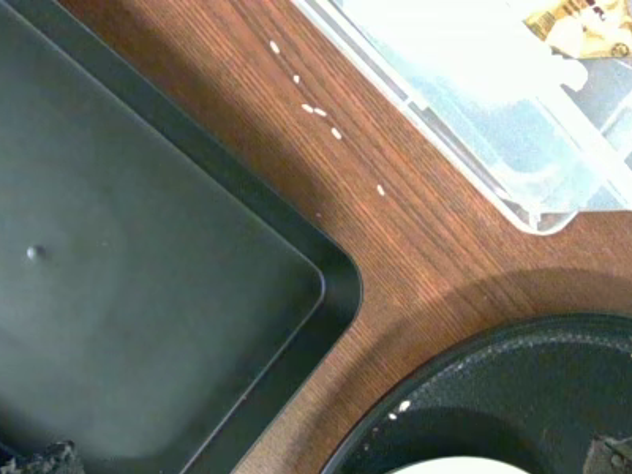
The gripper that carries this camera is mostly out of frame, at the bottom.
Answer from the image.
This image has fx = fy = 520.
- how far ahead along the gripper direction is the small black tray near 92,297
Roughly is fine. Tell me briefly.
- Still 6 inches.
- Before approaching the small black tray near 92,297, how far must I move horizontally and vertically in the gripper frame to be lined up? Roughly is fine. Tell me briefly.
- Shift 5 inches to the left and 2 inches down.
